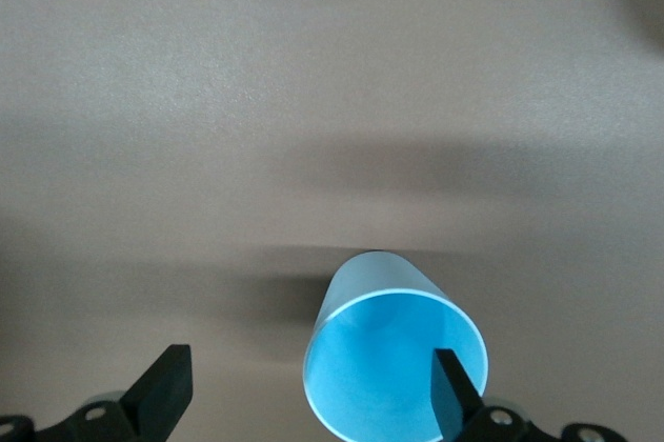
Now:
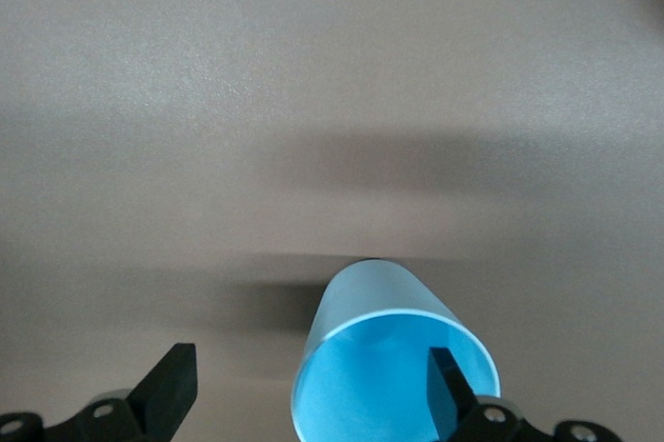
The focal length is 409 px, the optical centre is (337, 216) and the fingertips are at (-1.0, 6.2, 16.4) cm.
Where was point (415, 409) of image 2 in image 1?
[414, 386]
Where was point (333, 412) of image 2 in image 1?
[340, 387]
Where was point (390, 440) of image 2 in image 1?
[392, 412]
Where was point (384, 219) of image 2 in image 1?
[386, 214]
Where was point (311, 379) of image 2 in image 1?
[320, 355]
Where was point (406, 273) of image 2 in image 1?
[407, 264]
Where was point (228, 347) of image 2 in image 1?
[242, 332]
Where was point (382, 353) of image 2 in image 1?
[384, 337]
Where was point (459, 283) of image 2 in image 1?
[455, 273]
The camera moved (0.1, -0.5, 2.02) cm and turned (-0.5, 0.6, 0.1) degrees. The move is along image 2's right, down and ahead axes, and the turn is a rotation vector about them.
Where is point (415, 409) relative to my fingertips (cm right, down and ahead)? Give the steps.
In image 1: (414, 386)
Lens distortion: small
Corrected for the turn = (414, 386) rotated by (0.5, -0.6, -0.1) degrees = (410, 381)
Shift in y = 381 - 409 = -28 px
Pixels from centre = 381 - 216 = 165 px
Depth = (focal length × move down - pixels from centre × move ahead) / shift = (409 × (-0.5) - 165 × 2.02) / (-28) = (-204.5 - 333.3) / (-28) = -537.8 / (-28) = 19.2 cm
Right of the camera = (x - centre x) × depth / focal length = (415 - 337) × 19.2 / 409 = 3.7 cm
Down from the camera = (y - centre y) × depth / focal length = (409 - 216) × 19.2 / 409 = 9.1 cm
Offset = (right, down, depth) - fingertips = (3.7, 9.1, 19.2) - (-1.0, 6.2, 16.4) = (4.7, 2.9, 2.8) cm
Between the fingers? no
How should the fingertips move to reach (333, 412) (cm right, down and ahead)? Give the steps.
In image 1: (340, 387)
Lens distortion: small
Corrected for the turn = (340, 387) rotated by (0.5, -0.6, -0.1) degrees = (336, 383)
Shift in y = 383 - 412 = -29 px
Pixels from centre = 383 - 216 = 167 px
Depth = (focal length × move down - pixels from centre × move ahead) / shift = (409 × (-0.5) - 167 × 2.02) / (-29) = (-204.5 - 337.34) / (-29) = -541.84 / (-29) = 18.7 cm
Right of the camera = (x - centre x) × depth / focal length = (333 - 337) × 18.7 / 409 = -0.2 cm
Down from the camera = (y - centre y) × depth / focal length = (412 - 216) × 18.7 / 409 = 9.0 cm
Offset = (right, down, depth) - fingertips = (-0.2, 9.0, 18.7) - (-1.0, 6.2, 16.4) = (0.8, 2.8, 2.3) cm
Between the fingers? no
